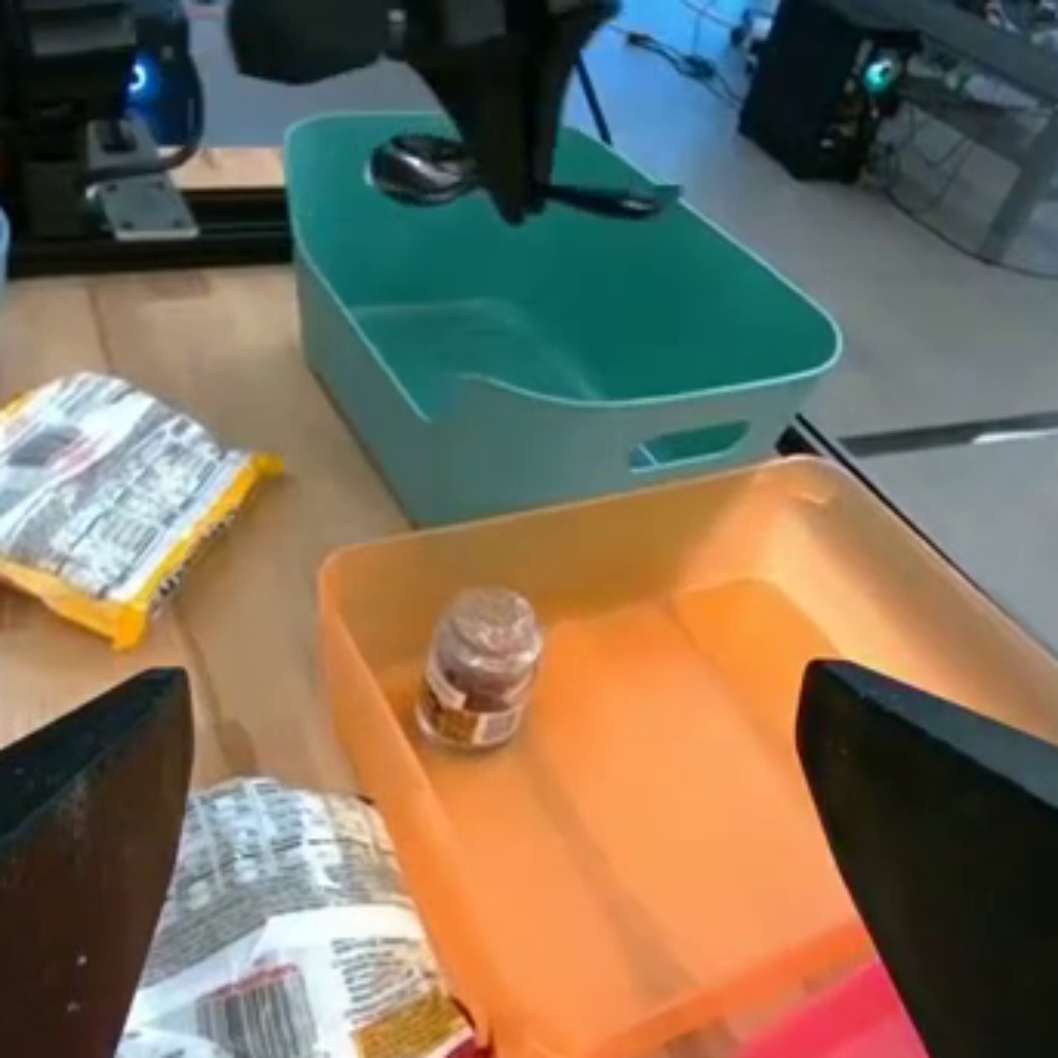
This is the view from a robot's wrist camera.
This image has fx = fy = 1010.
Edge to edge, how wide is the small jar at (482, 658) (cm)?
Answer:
3.8
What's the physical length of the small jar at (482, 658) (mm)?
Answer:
64
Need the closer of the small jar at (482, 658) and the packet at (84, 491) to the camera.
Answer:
small jar
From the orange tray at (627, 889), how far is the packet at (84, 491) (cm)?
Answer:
26.0
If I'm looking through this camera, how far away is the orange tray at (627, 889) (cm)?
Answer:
35.6
